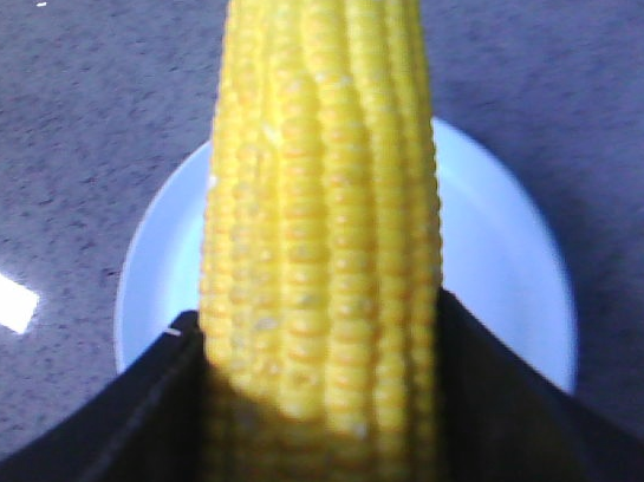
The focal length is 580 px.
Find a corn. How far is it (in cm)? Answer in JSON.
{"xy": [322, 279], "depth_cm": 8.6}
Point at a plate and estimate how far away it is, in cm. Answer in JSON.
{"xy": [502, 261], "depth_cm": 23.2}
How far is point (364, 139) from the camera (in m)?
0.093
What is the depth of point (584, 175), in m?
0.241
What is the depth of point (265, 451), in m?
0.082
